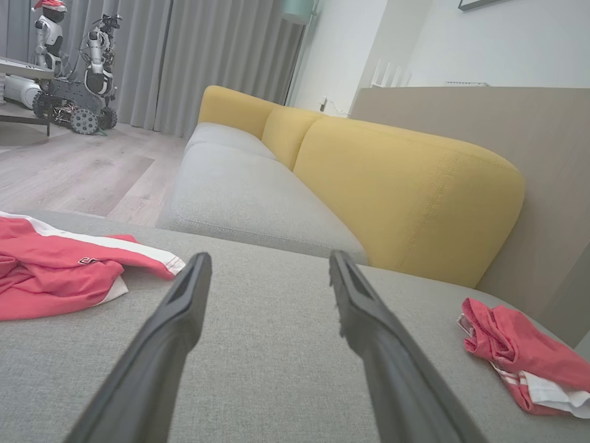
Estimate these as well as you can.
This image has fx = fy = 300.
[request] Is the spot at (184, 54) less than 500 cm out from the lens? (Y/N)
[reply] Y
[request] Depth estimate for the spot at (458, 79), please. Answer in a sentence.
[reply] The depth at the spot at (458, 79) is 154.4 cm.
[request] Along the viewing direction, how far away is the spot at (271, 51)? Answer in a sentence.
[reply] The spot at (271, 51) sits 346.0 cm from the camera.
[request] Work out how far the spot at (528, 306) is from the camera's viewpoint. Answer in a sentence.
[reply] In camera coordinates, the spot at (528, 306) has a depth of 79.3 cm.
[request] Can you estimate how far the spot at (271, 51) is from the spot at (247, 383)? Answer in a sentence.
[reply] The spot at (271, 51) lies at a distance from the spot at (247, 383) of about 381.6 cm.
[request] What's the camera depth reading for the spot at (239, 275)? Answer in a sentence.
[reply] The distance between the lens and the spot at (239, 275) is 42.6 cm.
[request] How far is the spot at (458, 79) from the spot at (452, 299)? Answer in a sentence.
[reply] The distance from the spot at (458, 79) to the spot at (452, 299) is 135.4 cm.
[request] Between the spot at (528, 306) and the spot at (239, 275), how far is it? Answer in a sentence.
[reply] From the spot at (239, 275) to the spot at (528, 306) it is 78.3 cm.
